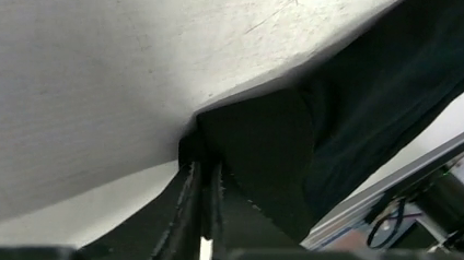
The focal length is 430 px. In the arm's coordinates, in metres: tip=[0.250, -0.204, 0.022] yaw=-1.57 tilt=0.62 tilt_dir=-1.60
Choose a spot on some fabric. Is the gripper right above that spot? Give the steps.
Fabric: pixel (303, 144)
Where the gripper would land: (193, 145)
Error right in the image ≈ 0.036 m
Error up in the image ≈ -0.005 m
Image right, in the arm's axes = (cos(yaw), sin(yaw)) = (cos(-1.57), sin(-1.57)) = (0.001, -1.000)
Image up, in the arm's axes = (-sin(yaw), cos(yaw)) = (1.000, 0.001)
Move = error right * image right + error up * image up = 0.036 * (0.001, -1.000) + (-0.005) * (1.000, 0.001) = (-0.005, -0.036) m
New position = tip + move = (0.250, -0.204) + (-0.005, -0.036) = (0.245, -0.240) m
Length of the move = sqrt((-0.005)^2 + (-0.036)^2) = 0.036 m
Lined up (within 0.02 m)? 0.036 >= 0.02, so no
